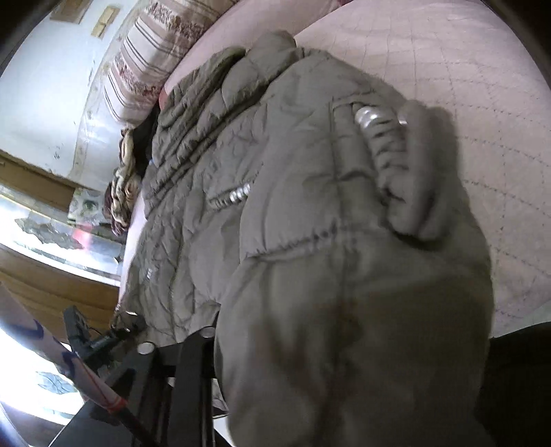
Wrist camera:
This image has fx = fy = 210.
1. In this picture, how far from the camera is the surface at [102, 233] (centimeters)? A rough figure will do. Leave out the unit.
104
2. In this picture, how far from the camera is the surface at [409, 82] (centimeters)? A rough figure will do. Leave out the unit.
12
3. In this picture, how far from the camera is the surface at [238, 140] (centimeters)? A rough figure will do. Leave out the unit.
22
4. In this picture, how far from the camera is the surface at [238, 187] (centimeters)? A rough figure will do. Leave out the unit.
18
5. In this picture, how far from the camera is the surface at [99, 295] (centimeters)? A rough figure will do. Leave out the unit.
89
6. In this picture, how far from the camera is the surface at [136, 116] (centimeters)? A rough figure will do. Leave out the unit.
65
